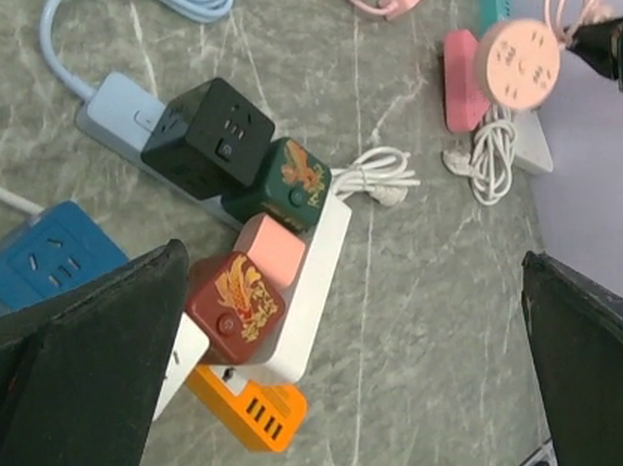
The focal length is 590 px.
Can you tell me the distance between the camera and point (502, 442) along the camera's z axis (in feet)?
2.369

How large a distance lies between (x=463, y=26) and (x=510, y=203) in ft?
0.903

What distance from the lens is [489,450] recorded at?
0.700 m

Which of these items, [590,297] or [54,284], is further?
[54,284]

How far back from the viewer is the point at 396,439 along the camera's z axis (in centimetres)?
59.5

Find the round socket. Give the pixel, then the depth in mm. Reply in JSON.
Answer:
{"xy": [528, 67], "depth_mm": 649}

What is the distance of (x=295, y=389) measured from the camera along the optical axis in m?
0.479

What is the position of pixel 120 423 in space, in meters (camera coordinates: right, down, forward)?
(-0.037, 0.037, 0.120)

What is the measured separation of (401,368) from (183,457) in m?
0.256

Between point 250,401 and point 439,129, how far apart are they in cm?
44.5

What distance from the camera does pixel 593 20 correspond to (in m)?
0.646

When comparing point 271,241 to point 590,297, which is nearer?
point 590,297

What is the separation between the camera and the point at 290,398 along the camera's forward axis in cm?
47.5

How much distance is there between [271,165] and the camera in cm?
42.9

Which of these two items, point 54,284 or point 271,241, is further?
point 271,241

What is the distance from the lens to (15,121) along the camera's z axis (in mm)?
399

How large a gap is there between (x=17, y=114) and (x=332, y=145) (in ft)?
0.962

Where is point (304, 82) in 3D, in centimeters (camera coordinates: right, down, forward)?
(-0.7, -15.2, 58.7)
